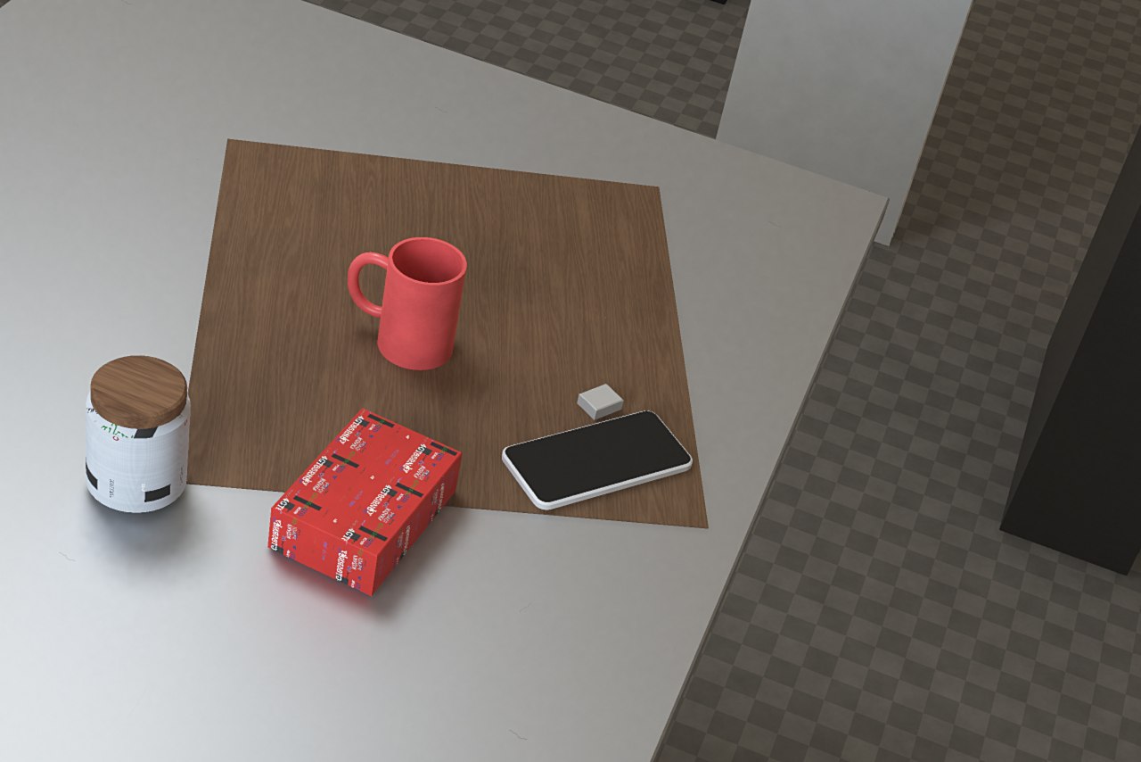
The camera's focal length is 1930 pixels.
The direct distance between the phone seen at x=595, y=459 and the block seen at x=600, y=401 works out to 0.2 ft.
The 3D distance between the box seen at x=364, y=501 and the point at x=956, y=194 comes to 8.1 ft.
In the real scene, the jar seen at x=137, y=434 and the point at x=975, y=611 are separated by 5.7 ft, point to point.
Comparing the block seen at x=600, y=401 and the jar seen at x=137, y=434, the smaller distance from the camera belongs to the jar.
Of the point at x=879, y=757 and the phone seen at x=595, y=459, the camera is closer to the phone seen at x=595, y=459.
